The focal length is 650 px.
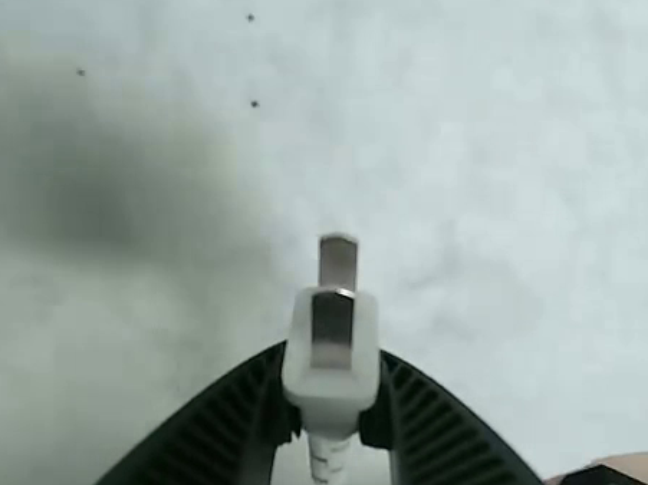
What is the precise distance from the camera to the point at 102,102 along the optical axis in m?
0.117

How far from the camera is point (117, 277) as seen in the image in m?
0.142

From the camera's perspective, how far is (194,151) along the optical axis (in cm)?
12.4

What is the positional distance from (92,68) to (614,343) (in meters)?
0.138

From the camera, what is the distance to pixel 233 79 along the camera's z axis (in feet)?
0.379

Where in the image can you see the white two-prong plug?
(331,333)

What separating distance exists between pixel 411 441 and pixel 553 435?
0.106 m

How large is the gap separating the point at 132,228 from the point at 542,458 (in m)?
0.141

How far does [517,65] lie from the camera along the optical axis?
0.384ft

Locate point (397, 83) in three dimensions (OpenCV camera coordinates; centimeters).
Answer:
(1.3, -2.8, 11.8)

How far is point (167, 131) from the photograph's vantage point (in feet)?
0.397

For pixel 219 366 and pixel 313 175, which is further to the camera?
pixel 219 366

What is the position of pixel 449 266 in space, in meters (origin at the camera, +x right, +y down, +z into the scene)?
(0.028, 0.005, 0.146)

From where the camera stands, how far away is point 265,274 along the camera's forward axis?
14.4 centimetres

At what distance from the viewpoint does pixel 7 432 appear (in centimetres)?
17.4

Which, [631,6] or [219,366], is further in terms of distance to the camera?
[219,366]

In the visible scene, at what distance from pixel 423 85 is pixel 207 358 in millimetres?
84
